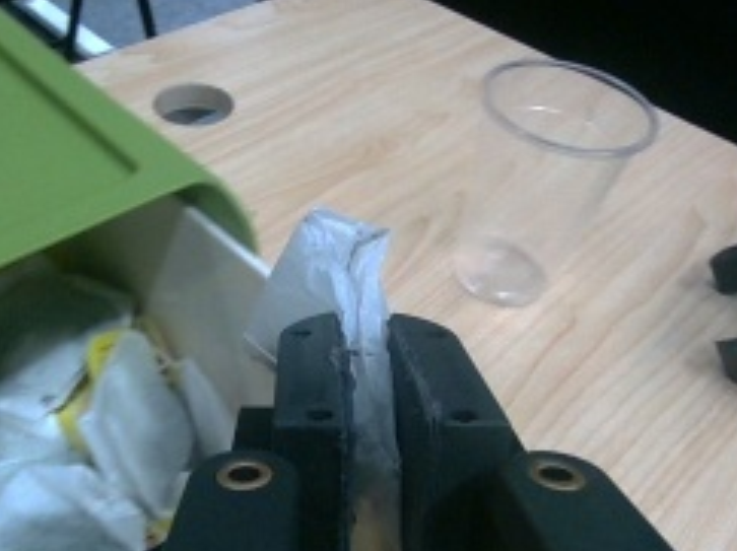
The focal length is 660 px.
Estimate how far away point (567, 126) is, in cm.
29.3
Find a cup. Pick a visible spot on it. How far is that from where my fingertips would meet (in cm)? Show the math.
Where the fingertips would meet: at (358, 394), depth ≈ 11.4 cm
Cup: at (567, 120), depth ≈ 29.3 cm
Ahead = object depth − fingertip depth = 29.3 − 11.4 = 17.9 cm
Right of the fingertips ≈ 10.9 cm
Down from the fingertips ≈ -11.0 cm
Straight-line distance = √(ahead² + right² + down²) = √(17.9² + 10.9² + (-11.0)²) = 23.7 cm
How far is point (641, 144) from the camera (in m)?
0.245
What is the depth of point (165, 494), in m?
0.195
